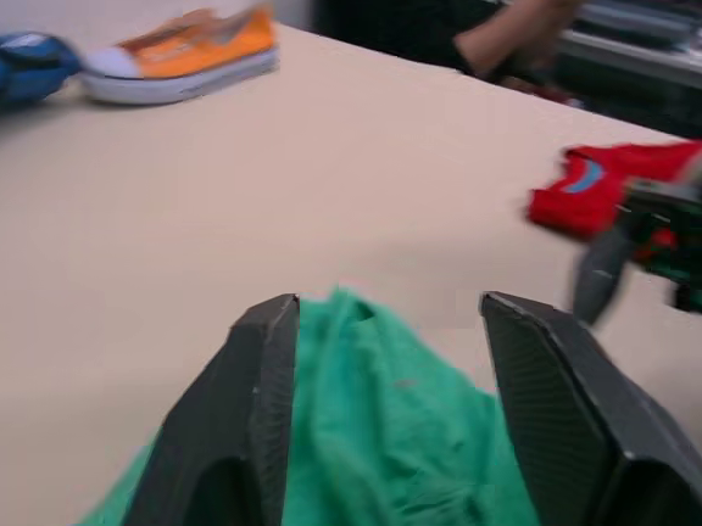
Guess how far the point at column 330, row 362 is from the lens. (in inches)
9.4in
Guess how far the point at column 467, row 488 is from the lens. (in inches)
7.7in
Guess how far the point at column 330, row 358 is from the lens. (in inches)
9.5in
